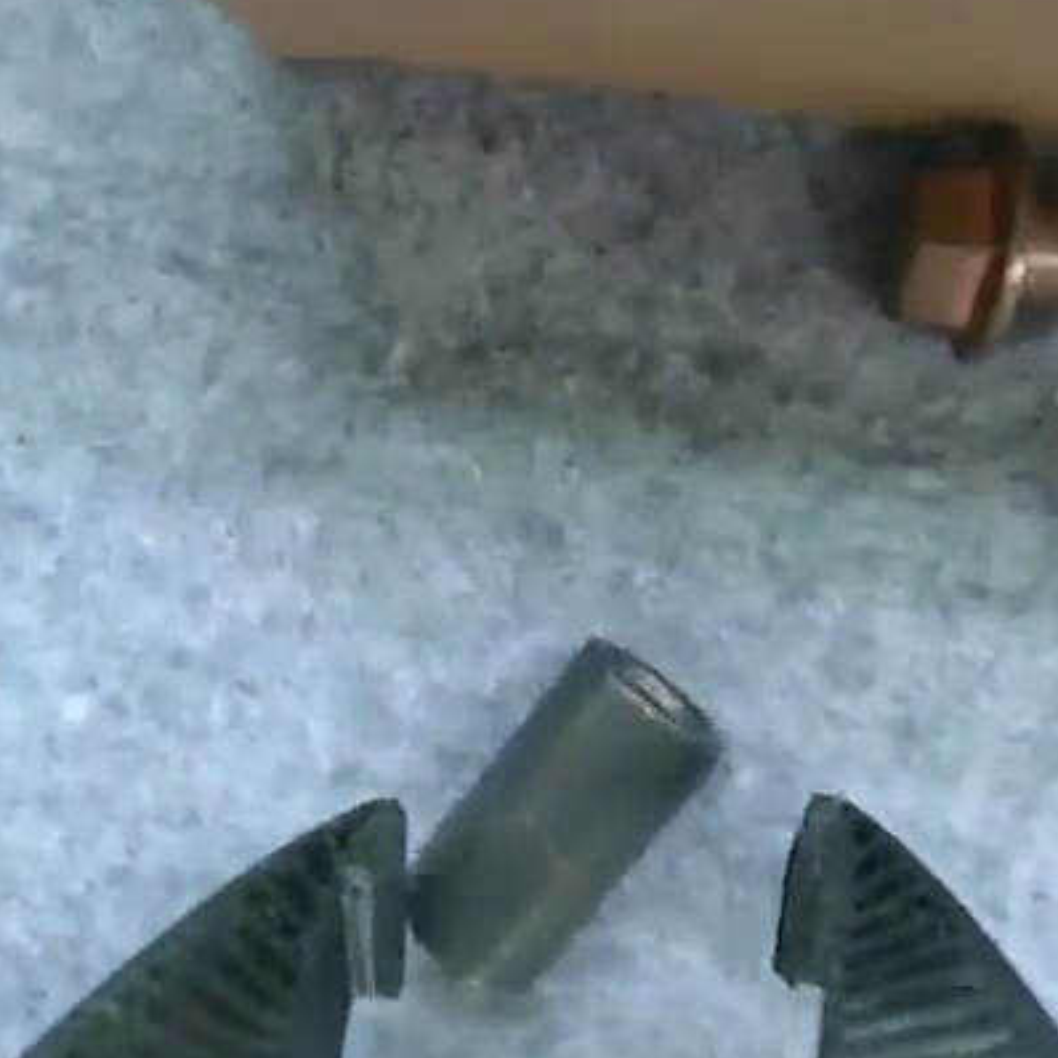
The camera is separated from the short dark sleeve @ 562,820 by five inches.
